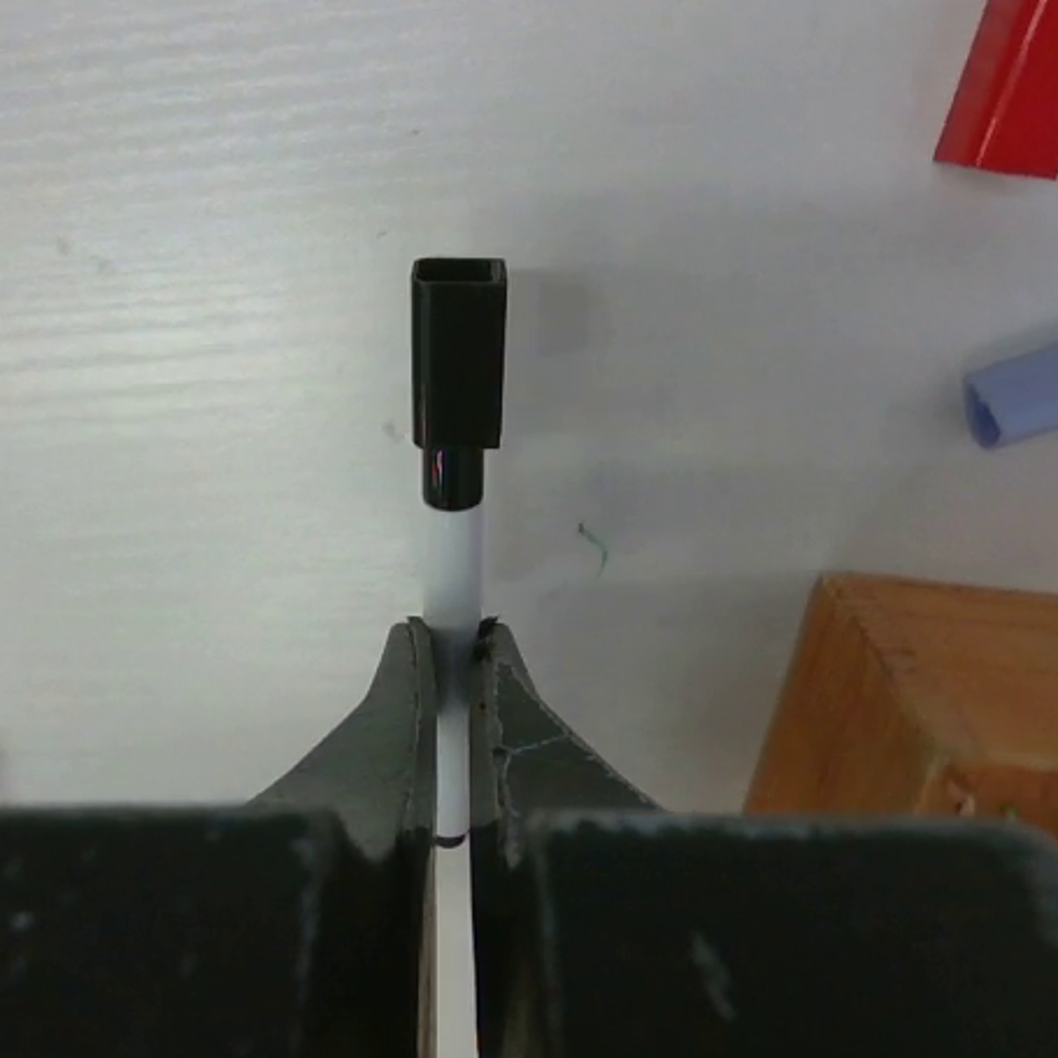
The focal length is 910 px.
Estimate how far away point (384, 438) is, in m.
0.149
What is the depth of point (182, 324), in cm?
14.2
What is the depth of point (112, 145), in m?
0.130
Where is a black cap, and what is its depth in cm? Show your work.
Position in the image: (456, 289)
Edge pixels: (459, 259), (459, 508)
Size in pixels = 508 − 259 = 249 px
Real size ≈ 3.3 cm
Distance = focal length × real size / size in pixels = 910 × 3.3 / 249 = 12.1 cm
